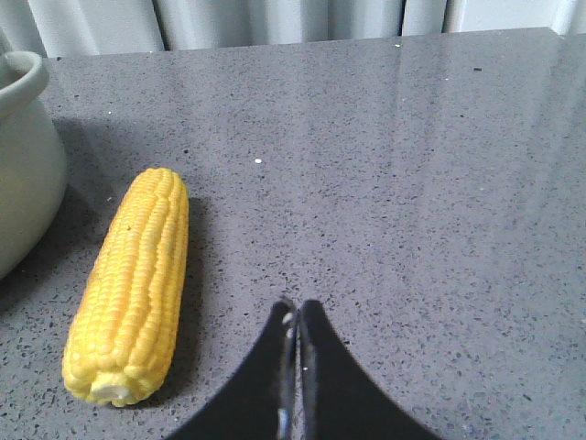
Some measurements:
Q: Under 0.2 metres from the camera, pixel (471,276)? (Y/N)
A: N
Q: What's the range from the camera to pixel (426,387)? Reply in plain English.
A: Pixel (426,387) sits 22.4 centimetres from the camera.
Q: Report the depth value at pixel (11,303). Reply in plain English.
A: From the lens, pixel (11,303) is about 27.7 centimetres away.
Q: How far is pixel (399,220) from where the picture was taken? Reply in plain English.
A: The range from the camera to pixel (399,220) is 31.6 centimetres.
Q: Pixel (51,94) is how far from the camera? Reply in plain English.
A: Measured from the camera, pixel (51,94) is 49.5 centimetres away.
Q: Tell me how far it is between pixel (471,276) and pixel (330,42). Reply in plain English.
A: Pixel (471,276) and pixel (330,42) are 39.2 centimetres apart.
